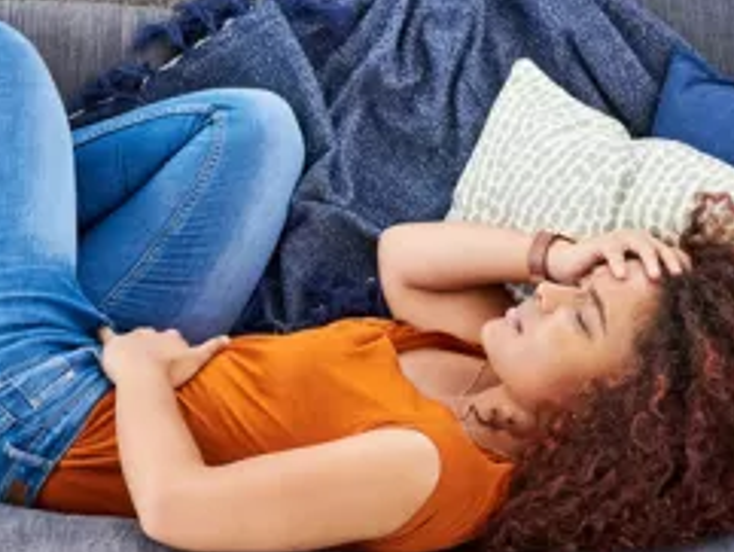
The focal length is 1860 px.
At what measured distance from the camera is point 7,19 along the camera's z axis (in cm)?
207

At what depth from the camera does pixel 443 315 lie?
1909 mm

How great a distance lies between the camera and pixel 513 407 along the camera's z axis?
1775mm

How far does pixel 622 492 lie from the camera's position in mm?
1693

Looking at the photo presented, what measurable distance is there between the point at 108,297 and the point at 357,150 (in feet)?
1.05

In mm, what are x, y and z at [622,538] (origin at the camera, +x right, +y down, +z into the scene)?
(228, 233, 1719)

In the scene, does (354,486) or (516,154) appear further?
(516,154)

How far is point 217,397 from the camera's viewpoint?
182 centimetres

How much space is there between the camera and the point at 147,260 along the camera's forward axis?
1978 mm

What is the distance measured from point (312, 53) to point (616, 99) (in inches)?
13.6

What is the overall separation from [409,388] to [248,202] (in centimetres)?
29

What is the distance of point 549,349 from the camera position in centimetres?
172

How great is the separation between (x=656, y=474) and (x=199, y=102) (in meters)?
0.63

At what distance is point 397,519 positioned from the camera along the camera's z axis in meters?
1.66

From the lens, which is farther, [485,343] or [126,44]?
[126,44]

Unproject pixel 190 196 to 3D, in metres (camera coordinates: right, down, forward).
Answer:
(-0.19, -0.08, 1.95)

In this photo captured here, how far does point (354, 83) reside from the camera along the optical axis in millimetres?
2062

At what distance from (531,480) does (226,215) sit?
17.4 inches

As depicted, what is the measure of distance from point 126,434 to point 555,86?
2.00ft

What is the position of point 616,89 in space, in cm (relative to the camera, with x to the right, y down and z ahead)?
(27, -20, 204)
